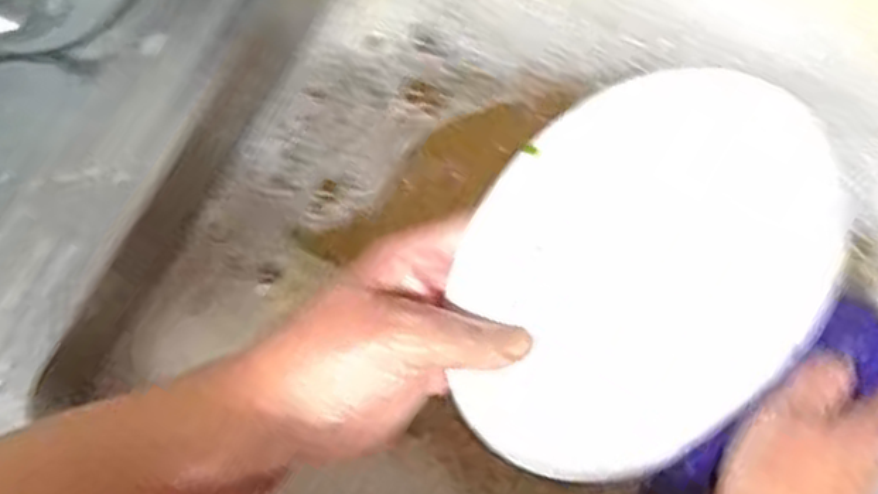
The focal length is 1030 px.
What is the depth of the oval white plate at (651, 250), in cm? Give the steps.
Edge pixels: (651, 71), (648, 475)
Actual span ≈ 17.6 cm
Span in pixels = √((651 − 648)² + (475 − 71)²) = 404 px
Depth = focal length × actual span / span in pixels = 1030 × 17.6 / 404 = 44.9 cm
